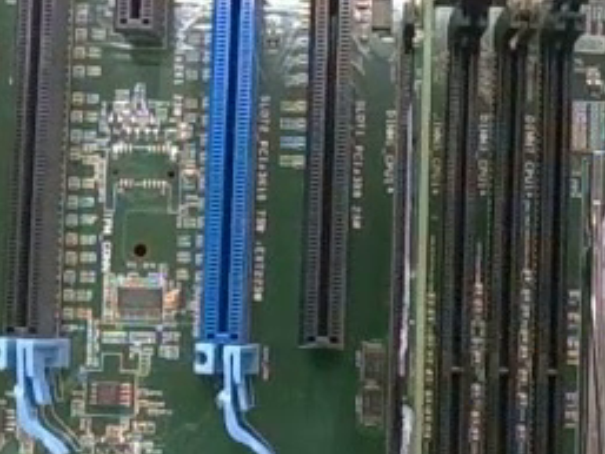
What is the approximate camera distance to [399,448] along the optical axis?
0.196 m

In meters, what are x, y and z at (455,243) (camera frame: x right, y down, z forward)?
(0.033, 0.004, 0.200)

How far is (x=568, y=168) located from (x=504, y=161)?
0.046ft

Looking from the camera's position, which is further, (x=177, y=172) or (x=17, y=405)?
(x=177, y=172)

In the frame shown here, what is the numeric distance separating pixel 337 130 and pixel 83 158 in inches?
2.22

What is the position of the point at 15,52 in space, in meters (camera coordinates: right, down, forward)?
(-0.061, -0.037, 0.209)

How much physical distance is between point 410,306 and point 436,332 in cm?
1.8

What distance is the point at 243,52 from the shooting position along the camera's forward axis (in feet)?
0.665

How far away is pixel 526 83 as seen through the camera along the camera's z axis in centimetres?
20.3

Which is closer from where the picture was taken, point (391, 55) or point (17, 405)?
point (17, 405)

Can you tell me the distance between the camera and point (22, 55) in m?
0.206

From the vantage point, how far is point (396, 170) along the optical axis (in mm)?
204

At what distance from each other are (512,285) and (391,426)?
0.040 m

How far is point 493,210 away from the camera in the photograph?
20.1cm

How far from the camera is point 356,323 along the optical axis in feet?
0.660

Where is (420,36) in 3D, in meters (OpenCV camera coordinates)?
(0.024, -0.038, 0.189)

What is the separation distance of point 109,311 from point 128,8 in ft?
0.212

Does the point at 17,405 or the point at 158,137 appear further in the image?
the point at 158,137

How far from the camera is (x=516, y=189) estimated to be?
7.92 inches

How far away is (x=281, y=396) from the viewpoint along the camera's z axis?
0.200 metres

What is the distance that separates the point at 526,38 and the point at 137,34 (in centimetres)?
8.3
